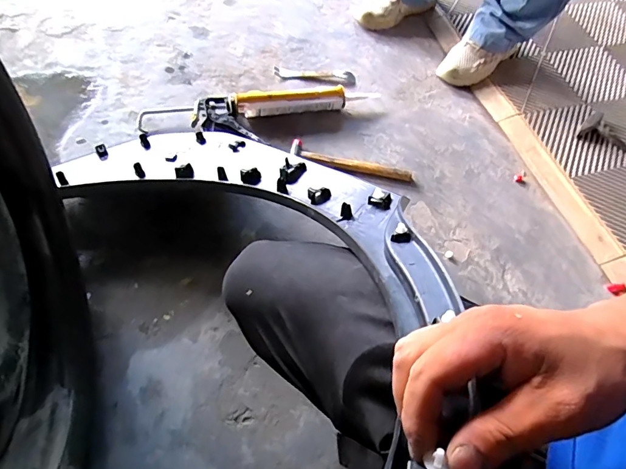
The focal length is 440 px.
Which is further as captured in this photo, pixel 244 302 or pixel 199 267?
pixel 199 267

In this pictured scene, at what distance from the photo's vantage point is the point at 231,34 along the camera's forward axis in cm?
110.1

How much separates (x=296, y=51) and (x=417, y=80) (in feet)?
0.996

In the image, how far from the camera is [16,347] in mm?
462

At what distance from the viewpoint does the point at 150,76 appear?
99.2cm

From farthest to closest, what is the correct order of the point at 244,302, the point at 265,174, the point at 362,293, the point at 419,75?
1. the point at 419,75
2. the point at 265,174
3. the point at 244,302
4. the point at 362,293

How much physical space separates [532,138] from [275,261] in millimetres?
732

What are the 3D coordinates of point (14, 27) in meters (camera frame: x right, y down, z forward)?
(-0.726, -0.505, 1.068)

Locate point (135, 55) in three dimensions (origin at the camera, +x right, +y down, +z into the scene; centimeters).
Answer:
(-41.9, -42.1, 103.3)

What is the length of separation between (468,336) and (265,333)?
293 mm

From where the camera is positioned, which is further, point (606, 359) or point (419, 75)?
point (419, 75)

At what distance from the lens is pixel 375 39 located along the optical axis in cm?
113.9

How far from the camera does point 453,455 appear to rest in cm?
22.3

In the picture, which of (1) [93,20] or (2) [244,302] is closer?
(2) [244,302]

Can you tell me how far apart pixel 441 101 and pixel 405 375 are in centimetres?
89.7

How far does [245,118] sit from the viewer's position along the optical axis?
932 millimetres

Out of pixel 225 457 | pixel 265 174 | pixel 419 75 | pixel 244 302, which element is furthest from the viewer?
pixel 419 75

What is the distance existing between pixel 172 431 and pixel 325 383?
28.8cm

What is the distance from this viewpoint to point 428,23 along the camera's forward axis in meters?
1.187

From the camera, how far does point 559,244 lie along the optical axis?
2.732 feet

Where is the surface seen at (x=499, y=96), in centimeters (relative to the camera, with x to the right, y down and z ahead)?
(43.9, -32.5, 103.1)

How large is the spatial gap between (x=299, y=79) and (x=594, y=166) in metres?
0.670

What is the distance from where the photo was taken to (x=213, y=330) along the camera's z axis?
682mm
